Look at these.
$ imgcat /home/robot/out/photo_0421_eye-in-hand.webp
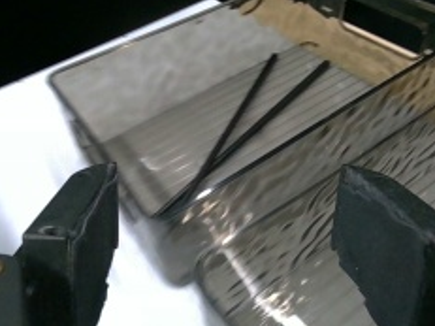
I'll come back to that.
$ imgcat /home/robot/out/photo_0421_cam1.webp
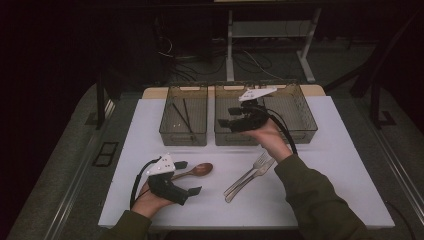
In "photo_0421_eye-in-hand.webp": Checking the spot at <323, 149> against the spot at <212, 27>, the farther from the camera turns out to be the spot at <212, 27>.
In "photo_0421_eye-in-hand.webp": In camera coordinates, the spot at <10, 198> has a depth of 30.4 centimetres.
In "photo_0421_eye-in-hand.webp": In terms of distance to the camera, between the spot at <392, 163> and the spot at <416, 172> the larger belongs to the spot at <416, 172>.
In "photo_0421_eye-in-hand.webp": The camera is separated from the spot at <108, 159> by 22.4 centimetres.
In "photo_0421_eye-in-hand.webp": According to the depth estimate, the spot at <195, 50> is 34.2 centimetres from the camera.
